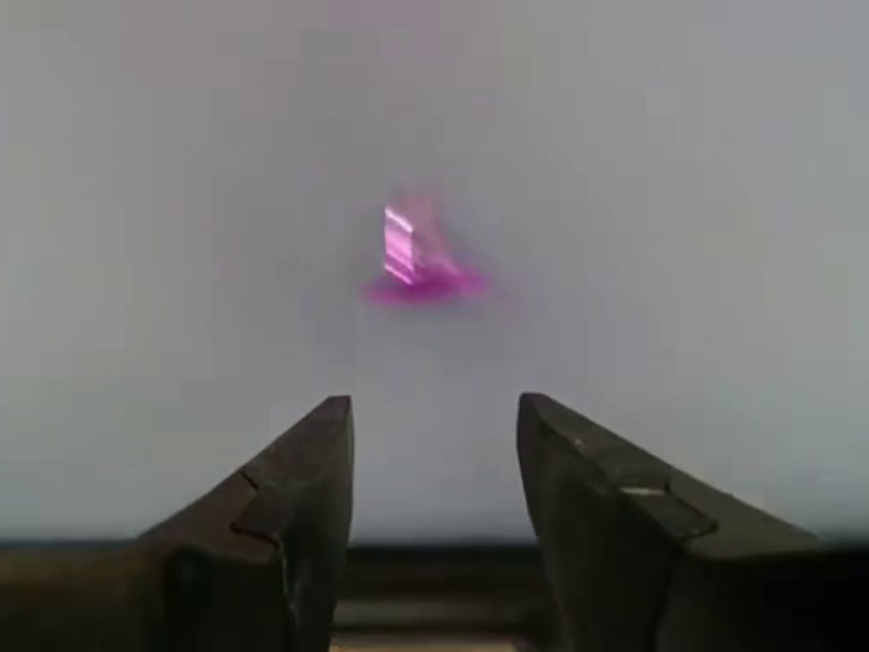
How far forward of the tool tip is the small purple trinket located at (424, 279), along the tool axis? 2.5 centimeters.
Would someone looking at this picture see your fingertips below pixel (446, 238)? Yes.
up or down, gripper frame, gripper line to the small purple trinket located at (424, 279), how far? 2.0 centimeters up.
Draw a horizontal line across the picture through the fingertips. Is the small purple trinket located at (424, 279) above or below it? Above.
